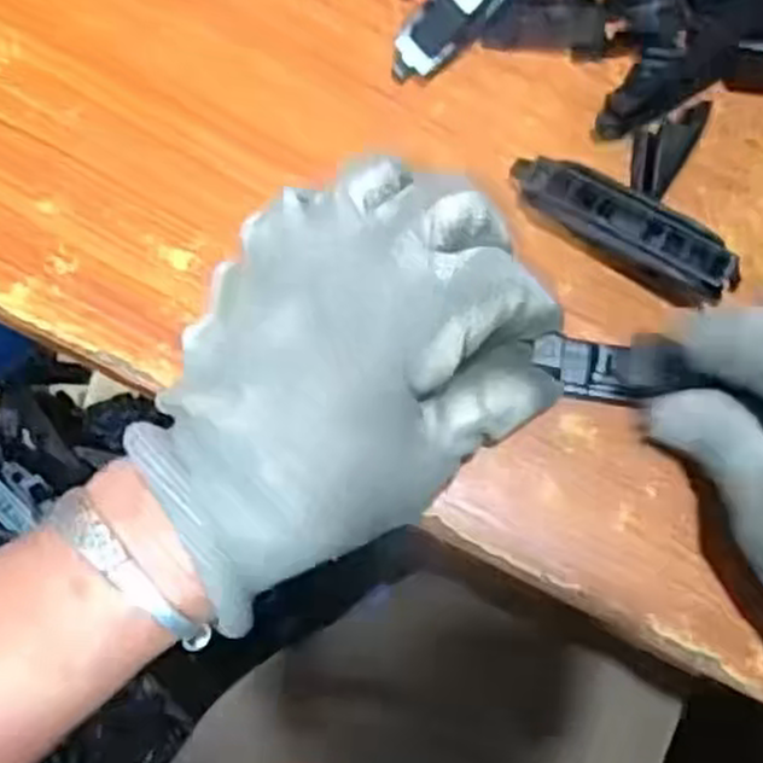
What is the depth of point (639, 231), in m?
0.312
